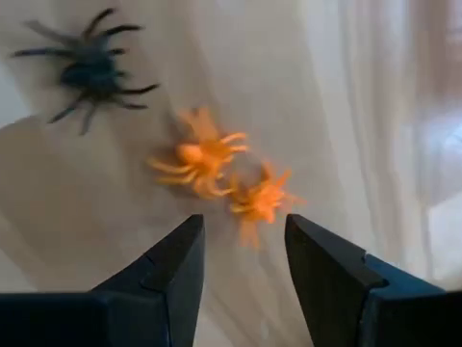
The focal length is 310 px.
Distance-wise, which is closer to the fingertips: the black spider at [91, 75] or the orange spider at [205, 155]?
The orange spider
